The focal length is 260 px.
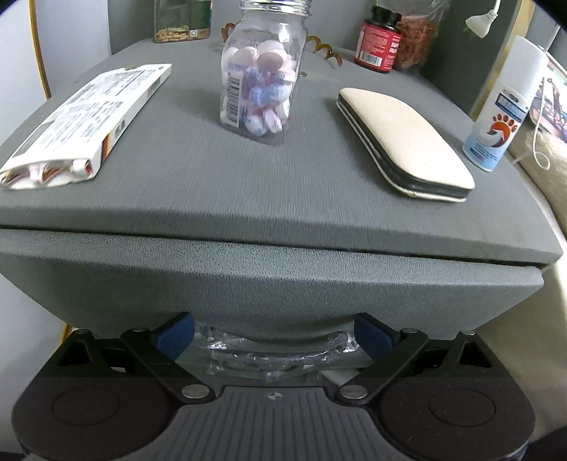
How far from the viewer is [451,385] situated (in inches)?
2.08

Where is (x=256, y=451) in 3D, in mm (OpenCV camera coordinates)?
(-5, 42, 41)

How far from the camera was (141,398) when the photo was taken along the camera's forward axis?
52 millimetres

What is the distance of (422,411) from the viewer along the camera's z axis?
4.7cm

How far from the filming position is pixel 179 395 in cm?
5.6

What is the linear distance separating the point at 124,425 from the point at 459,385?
8.6 cm

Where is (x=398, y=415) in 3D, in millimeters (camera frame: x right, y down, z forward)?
(27, 40, 47)

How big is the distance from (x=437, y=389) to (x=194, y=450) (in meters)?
0.06

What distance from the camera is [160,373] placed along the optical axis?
65mm

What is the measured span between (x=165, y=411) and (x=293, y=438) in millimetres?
31

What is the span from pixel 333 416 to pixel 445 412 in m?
0.03

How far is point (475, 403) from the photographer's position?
43 mm

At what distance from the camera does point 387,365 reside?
6.8 centimetres

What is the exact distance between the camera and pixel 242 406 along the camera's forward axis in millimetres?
55
